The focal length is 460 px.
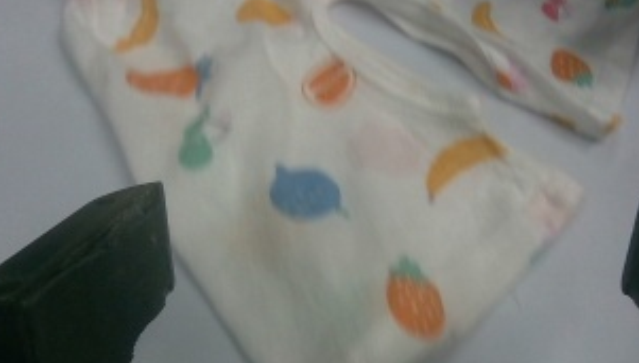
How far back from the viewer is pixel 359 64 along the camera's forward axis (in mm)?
232

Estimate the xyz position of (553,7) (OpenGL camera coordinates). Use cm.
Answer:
(15.1, 11.3, -28.7)

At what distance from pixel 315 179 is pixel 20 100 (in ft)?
0.451

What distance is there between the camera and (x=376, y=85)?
0.733 ft

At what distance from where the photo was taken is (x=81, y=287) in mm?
65

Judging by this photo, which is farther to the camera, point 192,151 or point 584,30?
point 584,30

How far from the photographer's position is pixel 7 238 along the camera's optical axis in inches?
6.72

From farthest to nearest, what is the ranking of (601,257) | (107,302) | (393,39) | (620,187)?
(393,39), (620,187), (601,257), (107,302)

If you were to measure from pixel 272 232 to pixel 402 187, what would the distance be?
5.6 centimetres

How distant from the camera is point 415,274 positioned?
16.4 centimetres

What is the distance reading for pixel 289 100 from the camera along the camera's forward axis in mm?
208

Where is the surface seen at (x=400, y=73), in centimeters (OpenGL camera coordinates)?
(4.2, 5.5, -23.4)

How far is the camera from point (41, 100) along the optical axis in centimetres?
21.3

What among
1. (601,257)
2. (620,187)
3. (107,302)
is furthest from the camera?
(620,187)

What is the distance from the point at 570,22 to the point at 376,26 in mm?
127

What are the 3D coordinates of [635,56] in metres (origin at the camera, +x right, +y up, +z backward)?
(0.190, 0.075, -0.261)

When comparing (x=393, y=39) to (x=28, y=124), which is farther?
(x=393, y=39)

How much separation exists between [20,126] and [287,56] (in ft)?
0.389

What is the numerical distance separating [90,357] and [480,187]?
0.164 m

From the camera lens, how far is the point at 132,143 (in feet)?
0.654

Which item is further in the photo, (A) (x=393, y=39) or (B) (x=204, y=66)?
(A) (x=393, y=39)

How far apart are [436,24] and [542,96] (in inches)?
2.70

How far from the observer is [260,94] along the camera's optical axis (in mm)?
210
